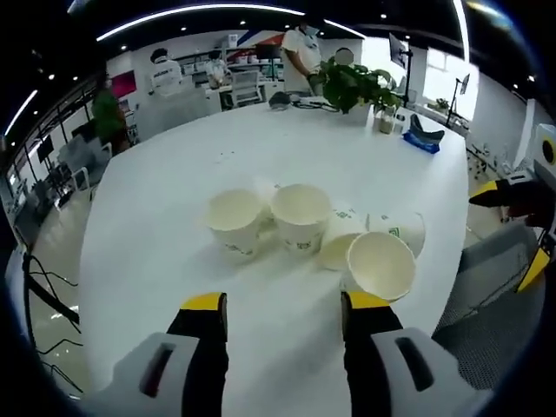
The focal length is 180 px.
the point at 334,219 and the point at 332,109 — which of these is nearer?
the point at 334,219

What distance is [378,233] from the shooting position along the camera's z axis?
0.543 ft

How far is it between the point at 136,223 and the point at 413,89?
533.8 cm

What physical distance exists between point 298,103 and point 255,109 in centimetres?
25.9

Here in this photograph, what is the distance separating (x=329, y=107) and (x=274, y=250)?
96.8 centimetres

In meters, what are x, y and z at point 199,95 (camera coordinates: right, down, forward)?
(-0.456, -0.613, 0.795)

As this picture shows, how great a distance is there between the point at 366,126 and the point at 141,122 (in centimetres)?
110.2

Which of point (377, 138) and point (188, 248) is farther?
point (377, 138)

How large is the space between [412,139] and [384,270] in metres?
0.696

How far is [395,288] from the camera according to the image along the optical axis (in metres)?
0.134

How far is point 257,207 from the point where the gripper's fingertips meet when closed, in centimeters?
10.6

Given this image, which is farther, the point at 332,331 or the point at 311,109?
the point at 311,109

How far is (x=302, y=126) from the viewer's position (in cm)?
66.0

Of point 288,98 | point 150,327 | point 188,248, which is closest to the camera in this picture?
point 150,327

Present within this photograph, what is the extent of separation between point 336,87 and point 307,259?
2.252 feet

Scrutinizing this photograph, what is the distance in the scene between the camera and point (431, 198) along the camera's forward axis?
34.3 cm

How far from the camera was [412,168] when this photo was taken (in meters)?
0.441

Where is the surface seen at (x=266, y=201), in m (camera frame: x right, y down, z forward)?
(-0.022, -0.008, 0.242)

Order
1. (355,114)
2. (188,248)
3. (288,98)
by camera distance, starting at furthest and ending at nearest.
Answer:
(288,98) > (355,114) > (188,248)

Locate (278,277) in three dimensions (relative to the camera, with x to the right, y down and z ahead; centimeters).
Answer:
(-0.6, 9.2, 23.3)

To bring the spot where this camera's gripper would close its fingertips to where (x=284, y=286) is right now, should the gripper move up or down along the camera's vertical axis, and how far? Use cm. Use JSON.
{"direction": "down", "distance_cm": 5.1}

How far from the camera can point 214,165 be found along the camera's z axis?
1.486 feet

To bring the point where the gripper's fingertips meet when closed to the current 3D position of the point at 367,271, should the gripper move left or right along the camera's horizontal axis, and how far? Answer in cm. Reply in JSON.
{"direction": "right", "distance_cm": 8.7}

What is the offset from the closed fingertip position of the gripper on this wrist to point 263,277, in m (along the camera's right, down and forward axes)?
(-0.023, 0.043, 0.109)

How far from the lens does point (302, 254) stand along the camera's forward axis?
245 millimetres

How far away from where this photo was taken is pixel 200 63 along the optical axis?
298.6 cm

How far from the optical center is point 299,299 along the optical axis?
0.210 m
